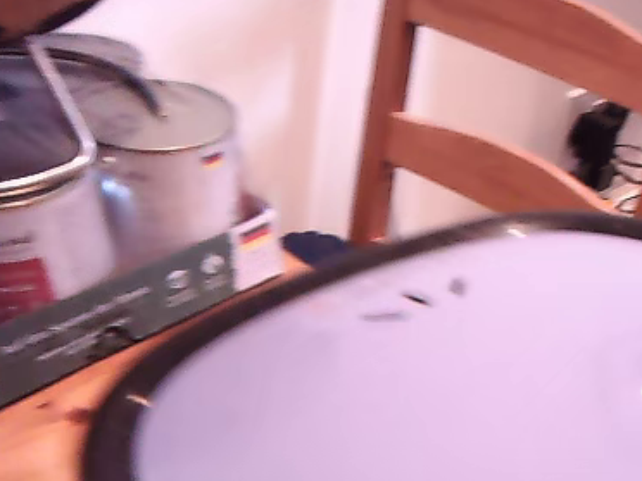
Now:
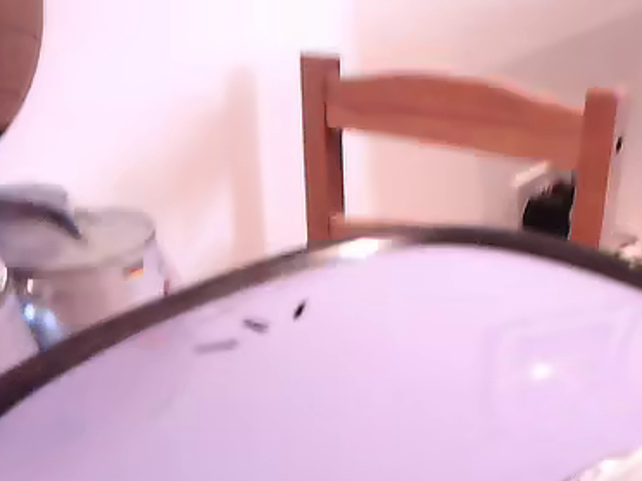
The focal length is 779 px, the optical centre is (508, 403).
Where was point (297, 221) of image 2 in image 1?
[353, 110]
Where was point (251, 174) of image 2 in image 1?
[316, 55]
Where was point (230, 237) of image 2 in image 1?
[285, 116]
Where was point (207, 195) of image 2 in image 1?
[270, 71]
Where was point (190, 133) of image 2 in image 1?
[264, 2]
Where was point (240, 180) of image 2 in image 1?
[305, 59]
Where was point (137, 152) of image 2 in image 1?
[208, 15]
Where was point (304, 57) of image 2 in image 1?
out of view
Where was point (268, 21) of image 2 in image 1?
out of view
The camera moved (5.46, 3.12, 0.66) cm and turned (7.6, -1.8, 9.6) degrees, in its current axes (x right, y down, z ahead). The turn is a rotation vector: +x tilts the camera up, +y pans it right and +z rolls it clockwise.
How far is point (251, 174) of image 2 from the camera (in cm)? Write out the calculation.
In image 1: (316, 55)
Lens distortion: small
Corrected for the turn = (316, 55) rotated by (-7.6, 1.8, -9.6) degrees = (306, 207)
Parallax in x = 306 - 251 = 55 px
Pixels from centre = 306 - 508 = -202 px
Depth = (focal length × move right - pixels from centre × move ahead) / parallax = (779 × 5.46 - (-202) × 0.66) / 55 = (4253.34 - (-133.32)) / 55 = 4386.66 / 55 = 79.8 cm
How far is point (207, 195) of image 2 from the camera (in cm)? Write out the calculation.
In image 1: (270, 71)
Lens distortion: small
Corrected for the turn = (270, 71) rotated by (-7.6, 1.8, -9.6) degrees = (265, 229)
Parallax in x = 265 - 207 = 58 px
Pixels from centre = 265 - 508 = -243 px
Depth = (focal length × move right - pixels from centre × move ahead) / parallax = (779 × 5.46 - (-243) × 0.66) / 58 = (4253.34 - (-160.38)) / 58 = 4413.72 / 58 = 76.1 cm
